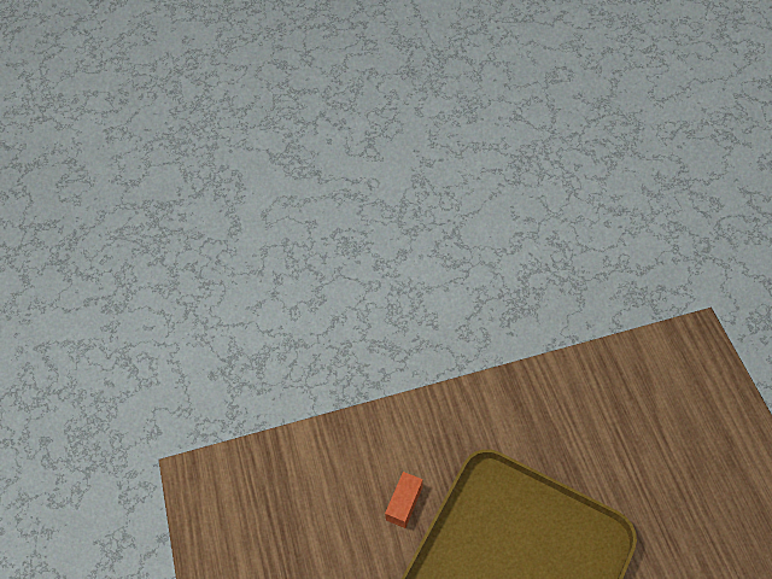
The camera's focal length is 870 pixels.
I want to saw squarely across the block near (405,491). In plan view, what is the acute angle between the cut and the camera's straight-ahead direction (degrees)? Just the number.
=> 67
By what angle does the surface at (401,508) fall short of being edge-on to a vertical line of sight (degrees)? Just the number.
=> 89
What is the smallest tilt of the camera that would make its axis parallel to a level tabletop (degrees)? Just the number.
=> 58
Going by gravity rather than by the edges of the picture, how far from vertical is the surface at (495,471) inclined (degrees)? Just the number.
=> 90
